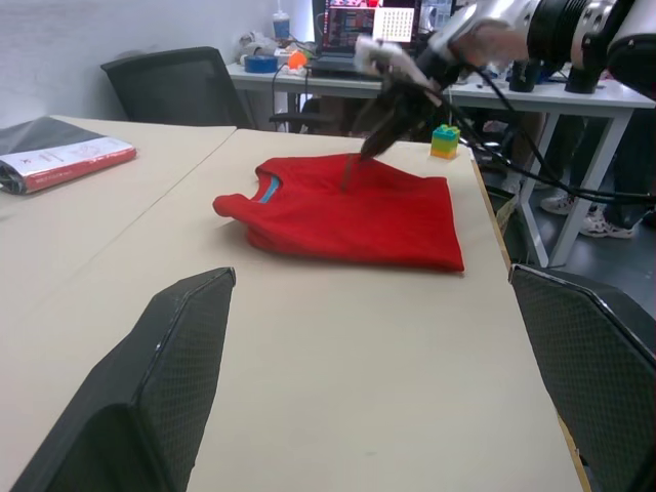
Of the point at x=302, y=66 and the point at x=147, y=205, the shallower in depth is the point at x=147, y=205.
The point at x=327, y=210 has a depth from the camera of 16.8 inches.
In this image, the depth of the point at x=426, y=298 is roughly 13.0 inches.
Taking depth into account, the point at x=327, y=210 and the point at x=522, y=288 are 13.3 inches apart.
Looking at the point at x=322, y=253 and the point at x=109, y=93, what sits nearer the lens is the point at x=322, y=253.
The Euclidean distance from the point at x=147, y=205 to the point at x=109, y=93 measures 23.4 inches.
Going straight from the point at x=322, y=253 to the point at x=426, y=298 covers 3.9 inches.
